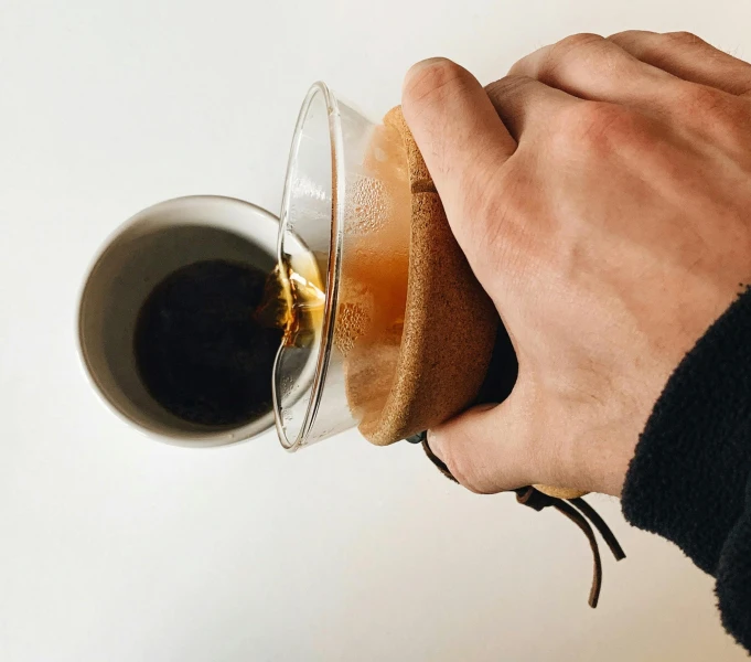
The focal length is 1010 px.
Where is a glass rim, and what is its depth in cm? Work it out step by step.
Position in the image: (332, 256)
Edge pixels: (302, 445), (325, 84)
Apparent span = sqrt((325 - 302)^2 + (445 - 84)^2) = 362 px
Physical span ≈ 9.7 cm
Depth = focal length * physical span / apparent span = 1010 * 9.7 / 362 = 27.1 cm
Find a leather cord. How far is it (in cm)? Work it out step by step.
Position in the image: (566, 510)
Edge pixels: (416, 435), (621, 558)
Apparent span = sqrt((621 - 416)^2 + (558 - 435)^2) = 239 px
Physical span ≈ 8.3 cm
Depth = focal length * physical span / apparent span = 1010 * 8.3 / 239 = 35.1 cm
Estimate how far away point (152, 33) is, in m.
0.414
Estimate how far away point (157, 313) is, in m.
0.391
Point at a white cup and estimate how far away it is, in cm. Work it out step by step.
Position in the image: (138, 279)
Edge pixels: (125, 416), (200, 195)
Apparent span = sqrt((200 - 125)^2 + (416 - 195)^2) = 233 px
Physical span ≈ 8.5 cm
Depth = focal length * physical span / apparent span = 1010 * 8.5 / 233 = 36.8 cm
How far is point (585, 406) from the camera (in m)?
0.260
